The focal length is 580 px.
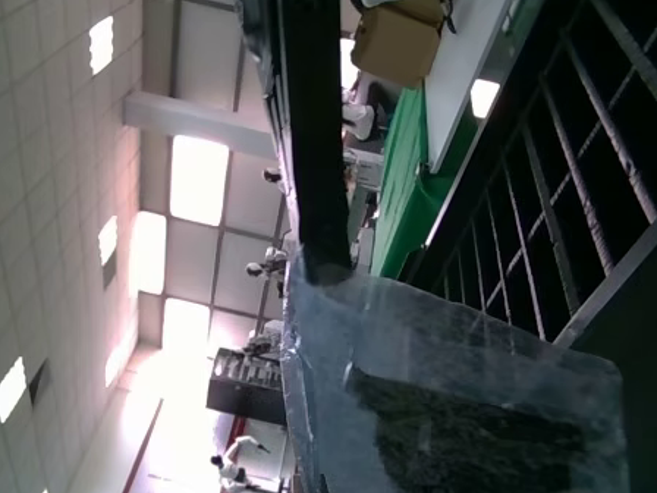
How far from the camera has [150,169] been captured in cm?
866.6

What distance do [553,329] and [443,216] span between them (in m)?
0.268

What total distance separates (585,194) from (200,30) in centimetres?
807.0

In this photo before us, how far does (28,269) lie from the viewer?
5.761 metres

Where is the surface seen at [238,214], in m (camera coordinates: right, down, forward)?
(-1.401, -0.479, 8.890)

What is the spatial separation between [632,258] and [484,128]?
33.5 cm

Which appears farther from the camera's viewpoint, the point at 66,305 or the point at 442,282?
the point at 66,305

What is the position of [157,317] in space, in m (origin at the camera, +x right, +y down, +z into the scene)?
(-3.042, 1.267, 10.008)

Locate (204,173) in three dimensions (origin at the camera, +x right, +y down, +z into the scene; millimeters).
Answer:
(-1866, -1083, 8625)

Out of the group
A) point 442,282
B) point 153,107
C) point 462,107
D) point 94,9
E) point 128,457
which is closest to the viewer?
point 442,282

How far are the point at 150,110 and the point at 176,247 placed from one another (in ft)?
8.110

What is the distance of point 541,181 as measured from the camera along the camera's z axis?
467 millimetres

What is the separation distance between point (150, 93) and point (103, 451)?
545.5cm

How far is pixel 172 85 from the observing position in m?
8.129

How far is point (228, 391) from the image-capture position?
9133 mm

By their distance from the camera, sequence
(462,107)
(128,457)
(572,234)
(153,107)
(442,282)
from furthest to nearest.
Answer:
(128,457), (153,107), (462,107), (442,282), (572,234)

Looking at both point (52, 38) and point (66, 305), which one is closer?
point (52, 38)

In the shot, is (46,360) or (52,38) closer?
(52,38)

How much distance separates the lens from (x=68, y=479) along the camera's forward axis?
792.5 cm

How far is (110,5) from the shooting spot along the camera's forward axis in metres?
6.612

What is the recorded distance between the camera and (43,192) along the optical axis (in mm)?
5784

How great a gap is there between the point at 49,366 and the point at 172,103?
3.737 meters

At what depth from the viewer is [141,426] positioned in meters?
8.998
